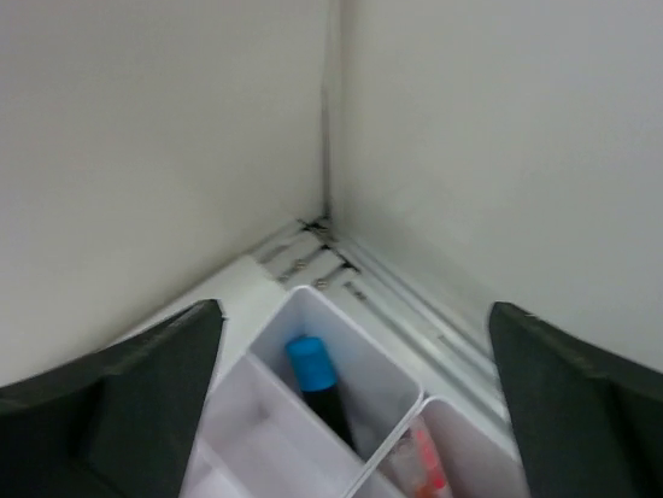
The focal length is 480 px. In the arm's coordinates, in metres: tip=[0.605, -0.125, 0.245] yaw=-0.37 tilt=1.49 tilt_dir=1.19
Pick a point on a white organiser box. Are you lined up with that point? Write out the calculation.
White organiser box: pixel (273, 473)
Going straight down, the gripper lands at: (333, 427)
Gap right in the image ≈ -0.038 m
Gap up in the image ≈ -0.003 m
Image right, in the arm's axes = (cos(yaw), sin(yaw)) = (cos(-0.37), sin(-0.37)) = (0.932, -0.362)
Image up, in the arm's axes = (-sin(yaw), cos(yaw)) = (0.362, 0.932)
Move = gap right * image right + gap up * image up = -0.038 * (0.932, -0.362) + (-0.003) * (0.362, 0.932) = (-0.037, 0.011) m
New position = tip + move = (0.605, -0.125) + (-0.037, 0.011) = (0.568, -0.114) m
Length of the move = sqrt((-0.037)^2 + 0.011^2) = 0.039 m
Lined up (within 0.02 m)? 0.039 >= 0.02, so no
